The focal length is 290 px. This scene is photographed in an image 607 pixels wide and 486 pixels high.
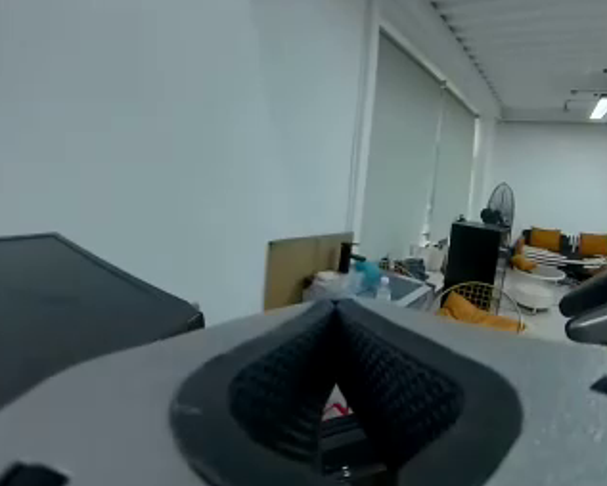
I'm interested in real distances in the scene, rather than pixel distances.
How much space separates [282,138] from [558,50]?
330.8cm

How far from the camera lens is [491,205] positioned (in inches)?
113.80

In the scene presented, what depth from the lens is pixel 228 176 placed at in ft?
3.891

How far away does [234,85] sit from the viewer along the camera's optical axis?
1064 millimetres

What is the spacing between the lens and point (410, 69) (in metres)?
2.323

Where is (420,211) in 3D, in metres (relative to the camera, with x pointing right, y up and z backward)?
(1.327, 0.320, -3.131)

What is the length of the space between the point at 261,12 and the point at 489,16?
2309mm

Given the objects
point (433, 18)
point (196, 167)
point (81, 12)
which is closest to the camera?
point (81, 12)

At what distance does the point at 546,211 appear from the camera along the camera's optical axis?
435.3 centimetres

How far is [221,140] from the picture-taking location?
111.0 centimetres

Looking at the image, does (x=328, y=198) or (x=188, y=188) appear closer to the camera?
(x=188, y=188)

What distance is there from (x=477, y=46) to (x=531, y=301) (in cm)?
310.2

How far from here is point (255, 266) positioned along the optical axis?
4.649ft

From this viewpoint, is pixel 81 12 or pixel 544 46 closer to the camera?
pixel 81 12

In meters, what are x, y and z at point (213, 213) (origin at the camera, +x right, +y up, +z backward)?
(-0.373, 0.113, -1.185)

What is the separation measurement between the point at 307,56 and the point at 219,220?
941 mm

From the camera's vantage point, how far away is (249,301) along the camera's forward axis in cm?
144.6

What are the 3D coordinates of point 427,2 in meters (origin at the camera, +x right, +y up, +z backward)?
(1.079, 2.030, -1.771)

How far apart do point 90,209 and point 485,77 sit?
4.605 metres

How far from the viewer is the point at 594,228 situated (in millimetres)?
3856

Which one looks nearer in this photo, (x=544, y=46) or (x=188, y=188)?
(x=188, y=188)

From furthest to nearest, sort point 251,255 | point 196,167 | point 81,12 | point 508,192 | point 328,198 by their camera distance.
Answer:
point 508,192, point 328,198, point 251,255, point 196,167, point 81,12

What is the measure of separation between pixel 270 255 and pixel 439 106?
2.893 m
